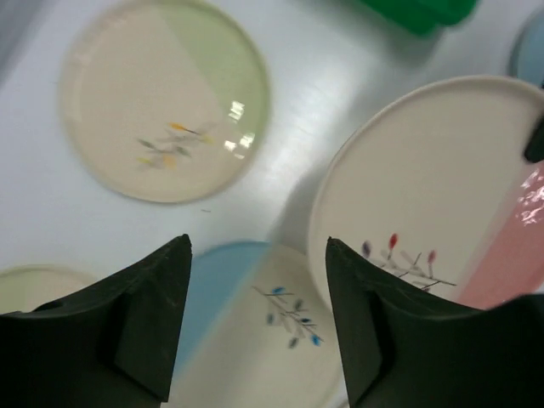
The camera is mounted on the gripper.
the blue plate at [219, 271] along-axis distance ahead of gripper: 8.7 cm
the pink-segment plate at [431, 191] along-axis distance ahead of gripper: 7.7 cm
lateral move to align with the pink-segment plate at [431, 191]: Right 11.9 cm
the blue plate at [219, 271] lateral side relative to the gripper: Left
